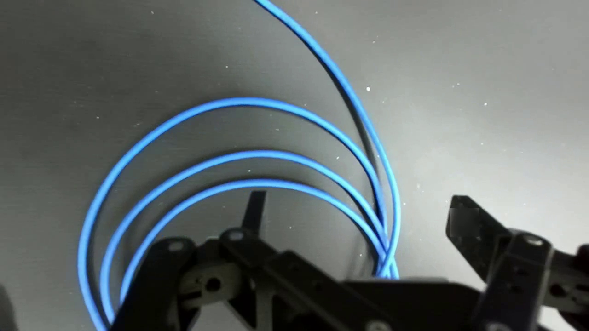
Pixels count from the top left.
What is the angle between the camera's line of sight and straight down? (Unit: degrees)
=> 9°
